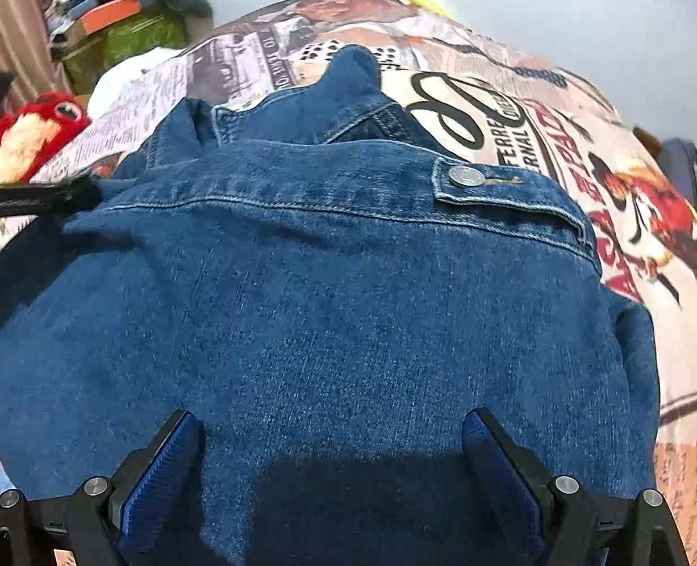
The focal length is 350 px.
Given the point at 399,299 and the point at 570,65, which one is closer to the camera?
the point at 399,299

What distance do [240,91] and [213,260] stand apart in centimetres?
33.8

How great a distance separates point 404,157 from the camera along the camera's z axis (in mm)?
150

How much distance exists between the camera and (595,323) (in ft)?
0.376

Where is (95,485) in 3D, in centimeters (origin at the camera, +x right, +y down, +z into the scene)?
(-6.1, 4.8, 5.8)

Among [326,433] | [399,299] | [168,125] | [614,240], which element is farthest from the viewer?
[168,125]

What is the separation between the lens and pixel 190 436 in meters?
0.095

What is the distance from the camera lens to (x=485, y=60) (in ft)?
1.206

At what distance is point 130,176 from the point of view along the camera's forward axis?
8.71 inches

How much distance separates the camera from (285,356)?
11.9 centimetres

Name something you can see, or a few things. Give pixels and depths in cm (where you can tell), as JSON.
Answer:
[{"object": "blue denim jacket", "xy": [299, 300], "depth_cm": 13.1}, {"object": "newspaper-print sheet", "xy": [668, 385]}]

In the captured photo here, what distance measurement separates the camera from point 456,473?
0.313ft

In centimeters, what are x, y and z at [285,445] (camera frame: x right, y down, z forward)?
(-2.0, 5.2, 10.2)

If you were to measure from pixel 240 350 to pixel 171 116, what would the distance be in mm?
211

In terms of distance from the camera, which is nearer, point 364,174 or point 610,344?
point 610,344

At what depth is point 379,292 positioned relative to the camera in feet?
0.426

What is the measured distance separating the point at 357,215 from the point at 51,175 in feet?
1.417

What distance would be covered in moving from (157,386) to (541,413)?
140 mm
